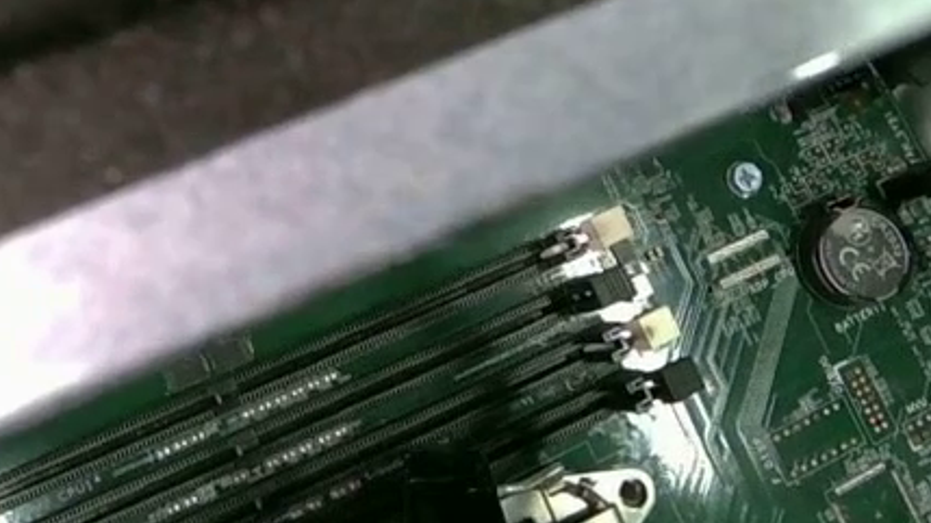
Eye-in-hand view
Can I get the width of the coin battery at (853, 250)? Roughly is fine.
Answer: About 0.02 m.
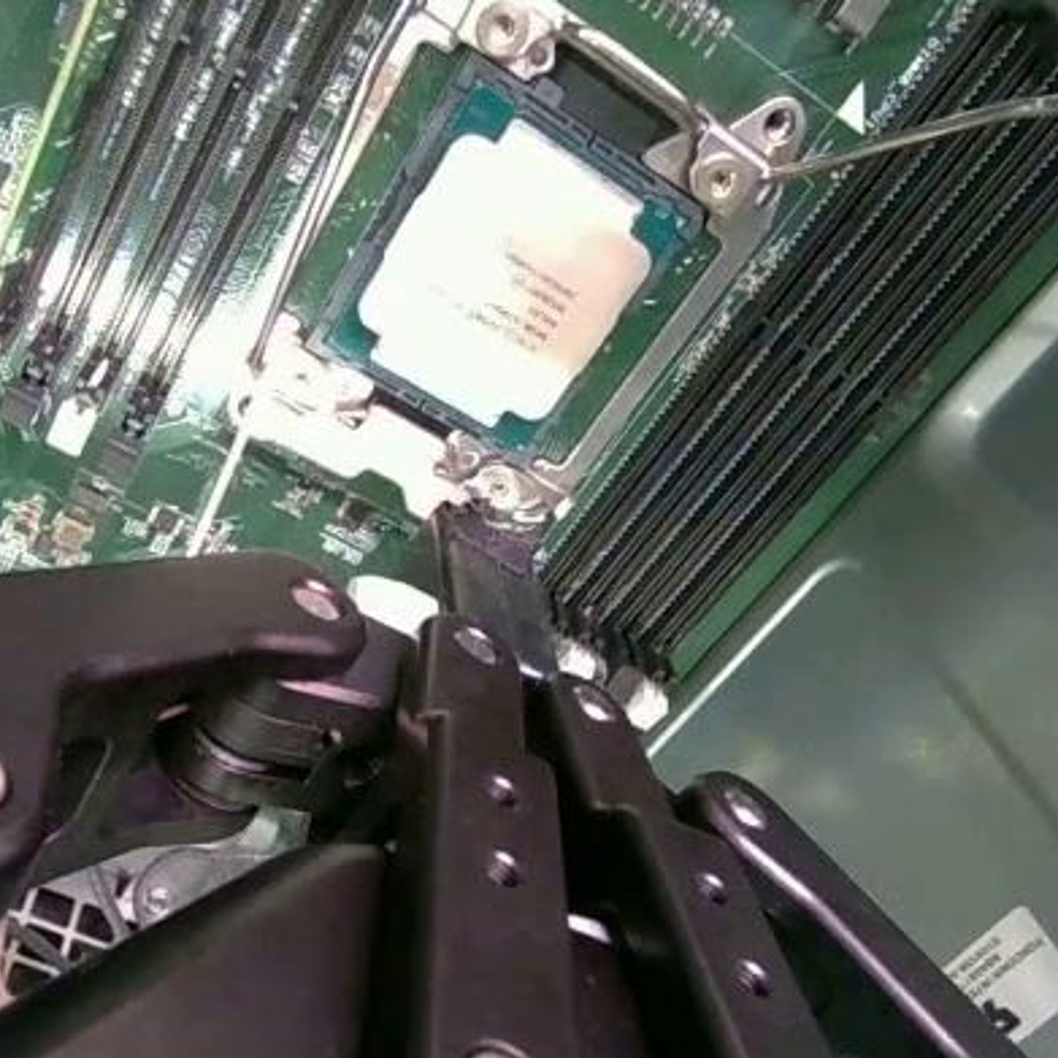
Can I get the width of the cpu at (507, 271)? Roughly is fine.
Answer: About 0.04 m.
